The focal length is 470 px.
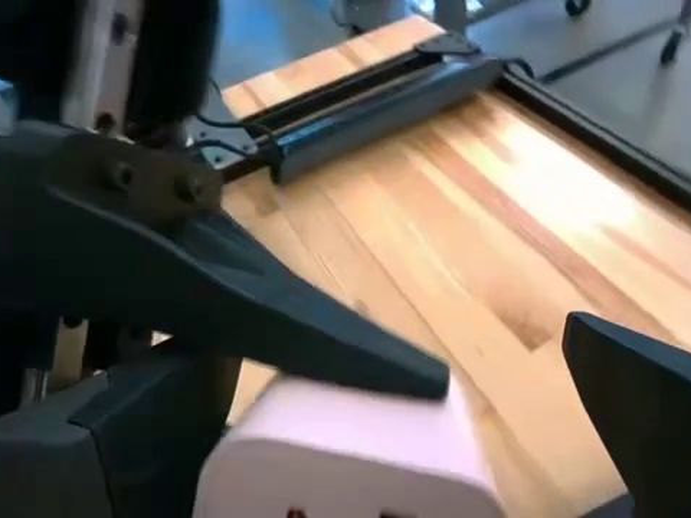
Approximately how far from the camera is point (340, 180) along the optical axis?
0.47 m

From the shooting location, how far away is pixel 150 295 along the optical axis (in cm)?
8.2

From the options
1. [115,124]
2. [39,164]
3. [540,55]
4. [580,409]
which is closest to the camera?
[39,164]

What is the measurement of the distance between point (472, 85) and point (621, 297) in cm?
28.2

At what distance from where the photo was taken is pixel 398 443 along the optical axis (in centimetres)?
6.2

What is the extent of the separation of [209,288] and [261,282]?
0.036 ft

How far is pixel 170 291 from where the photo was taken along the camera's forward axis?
8.2cm

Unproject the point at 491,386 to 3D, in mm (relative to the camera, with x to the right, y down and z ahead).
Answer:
(101, 87, 315)

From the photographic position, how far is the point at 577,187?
413 mm

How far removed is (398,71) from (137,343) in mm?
526

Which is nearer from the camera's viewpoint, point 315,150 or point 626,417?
point 626,417

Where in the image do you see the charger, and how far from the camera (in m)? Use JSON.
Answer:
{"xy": [351, 453], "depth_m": 0.058}

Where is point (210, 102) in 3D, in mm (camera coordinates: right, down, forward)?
(-159, -186, 568)

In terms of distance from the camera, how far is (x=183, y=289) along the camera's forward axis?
0.267ft

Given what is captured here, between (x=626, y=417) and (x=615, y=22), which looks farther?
(x=615, y=22)

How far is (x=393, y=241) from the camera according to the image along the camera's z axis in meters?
0.41

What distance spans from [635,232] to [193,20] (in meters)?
0.38

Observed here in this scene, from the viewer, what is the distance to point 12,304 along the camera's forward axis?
0.256 ft
